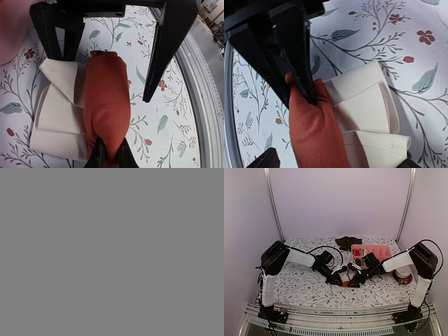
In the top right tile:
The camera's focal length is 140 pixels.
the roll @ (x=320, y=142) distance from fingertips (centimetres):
1.7
